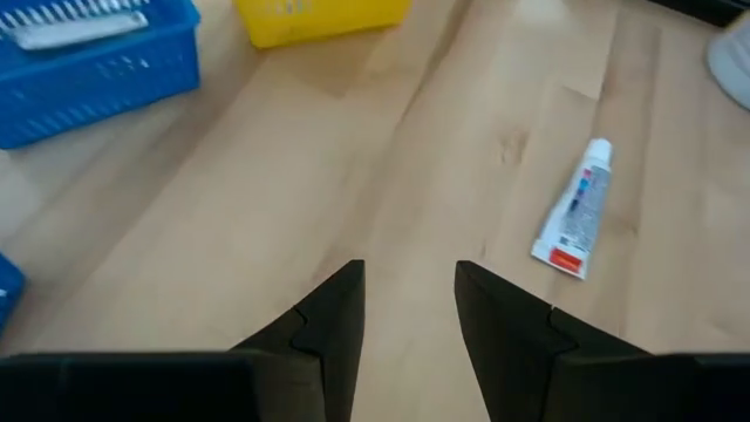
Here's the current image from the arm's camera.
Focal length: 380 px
### What's the straight-line gap from fingertip to the small white tube seen at [564, 245]?
A. 344 mm
B. 174 mm
B

